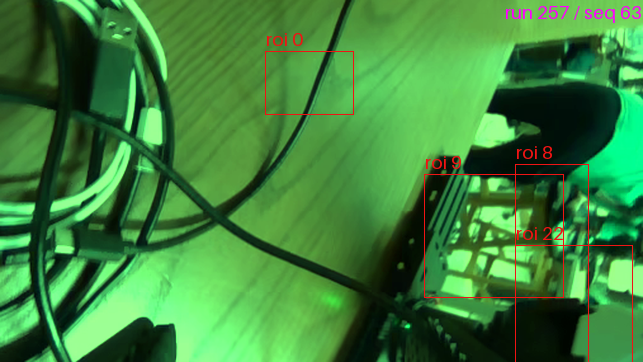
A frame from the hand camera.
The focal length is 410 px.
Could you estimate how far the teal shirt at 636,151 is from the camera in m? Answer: 1.289 m.
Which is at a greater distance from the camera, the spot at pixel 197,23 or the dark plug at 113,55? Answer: The spot at pixel 197,23.
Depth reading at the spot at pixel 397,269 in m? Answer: 0.391 m.
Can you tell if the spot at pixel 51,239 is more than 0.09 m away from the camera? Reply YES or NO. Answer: YES.
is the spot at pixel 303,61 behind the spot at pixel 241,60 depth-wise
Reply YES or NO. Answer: YES.
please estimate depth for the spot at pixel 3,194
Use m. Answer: 0.139 m.
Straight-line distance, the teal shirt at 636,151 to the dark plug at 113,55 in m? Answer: 1.523 m.
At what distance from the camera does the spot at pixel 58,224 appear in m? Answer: 0.150 m.
